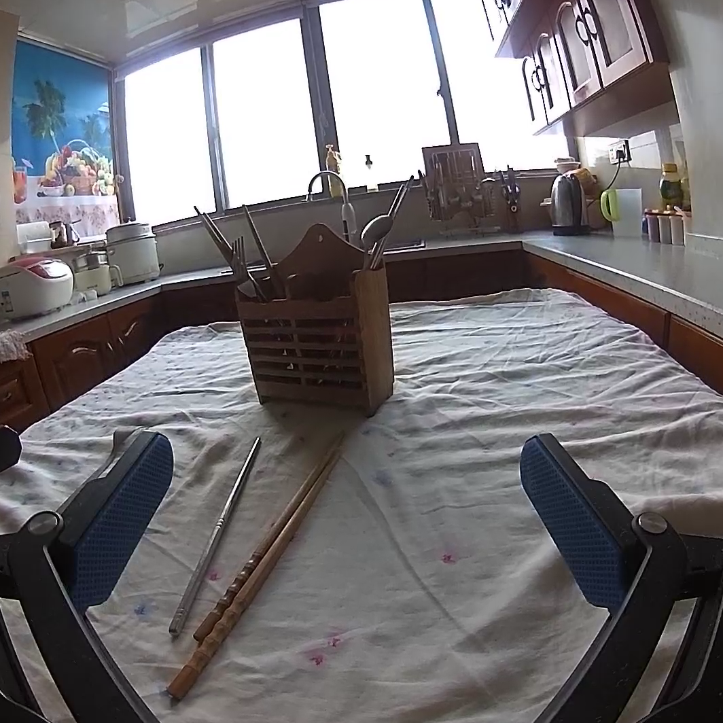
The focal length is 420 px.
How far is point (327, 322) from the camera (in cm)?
39.4
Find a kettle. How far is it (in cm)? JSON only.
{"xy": [567, 194], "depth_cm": 132.1}
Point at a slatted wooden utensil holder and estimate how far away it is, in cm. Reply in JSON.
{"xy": [321, 344], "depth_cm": 40.3}
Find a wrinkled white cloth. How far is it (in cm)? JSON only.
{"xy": [423, 596], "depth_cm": 17.5}
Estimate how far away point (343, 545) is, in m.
0.224
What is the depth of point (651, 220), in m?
0.937
